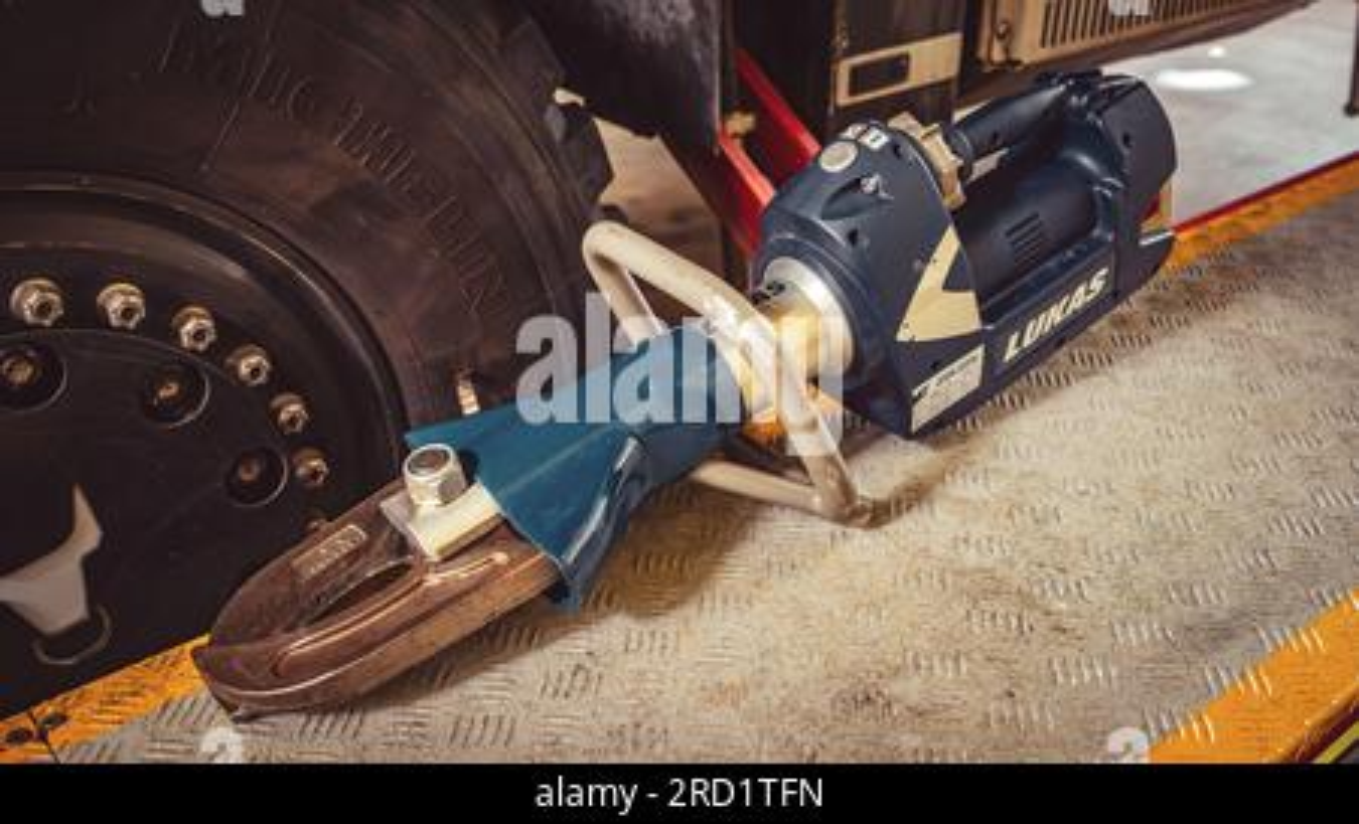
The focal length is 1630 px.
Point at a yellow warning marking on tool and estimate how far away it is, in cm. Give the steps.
Pixel: (937, 300)
Edge pixels: (934, 339), (952, 227)
Span in pixels = sqrt((952 - 934)^2 + (339 - 227)^2) = 113 px
Real span: about 8.8 cm
Depth = focal length * real span / span in pixels = 1630 * 8.8 / 113 = 126.9 cm
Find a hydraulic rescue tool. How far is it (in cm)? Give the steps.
Pixel: (822, 309)
Edge pixels: (206, 680), (1167, 128)
Span in pixels = sqrt((1167 - 206)^2 + (680 - 128)^2) = 1108 px
Real span: about 83.0 cm
Depth = focal length * real span / span in pixels = 1630 * 83.0 / 1108 = 122.1 cm
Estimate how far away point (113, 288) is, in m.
1.134
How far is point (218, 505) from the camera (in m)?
1.212
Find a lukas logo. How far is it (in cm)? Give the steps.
Pixel: (1055, 315)
Edge pixels: (1004, 360), (1106, 276)
Span in pixels = sqrt((1106 - 1004)^2 + (360 - 276)^2) = 132 px
Real span: about 11.2 cm
Depth = focal length * real span / span in pixels = 1630 * 11.2 / 132 = 138.3 cm
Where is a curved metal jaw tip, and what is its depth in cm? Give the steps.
Pixel: (360, 611)
Edge pixels: (200, 671), (533, 547)
Span in pixels = sqrt((533 - 200)^2 + (671 - 547)^2) = 355 px
Real span: about 24.6 cm
Depth = focal length * real span / span in pixels = 1630 * 24.6 / 355 = 113.0 cm
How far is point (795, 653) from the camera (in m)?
1.173
